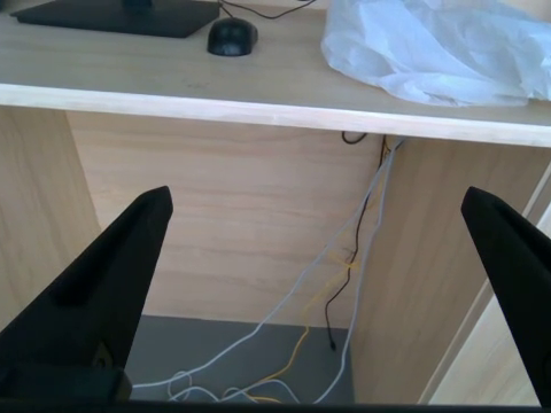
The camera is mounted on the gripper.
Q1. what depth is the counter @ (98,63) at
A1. 14.9 in.

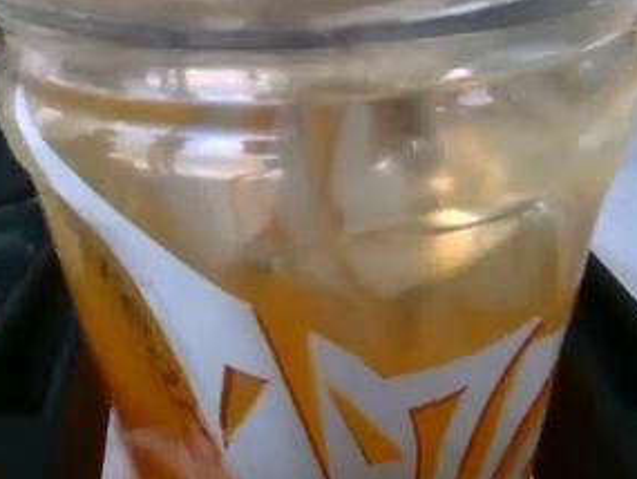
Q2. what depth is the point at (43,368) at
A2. 3.5 in.

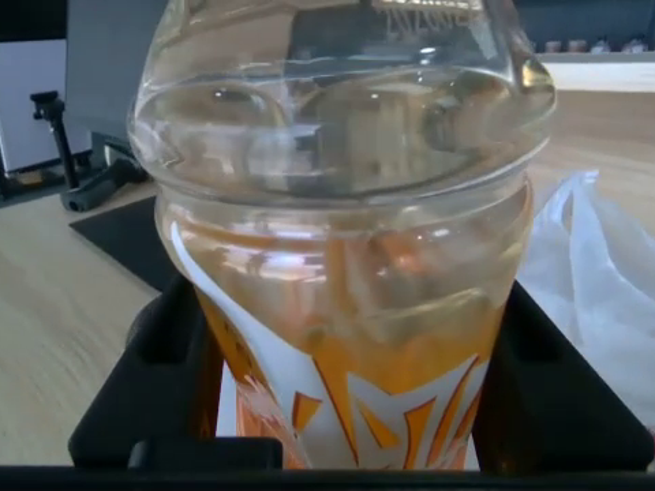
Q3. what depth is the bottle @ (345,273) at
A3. 2.8 in.

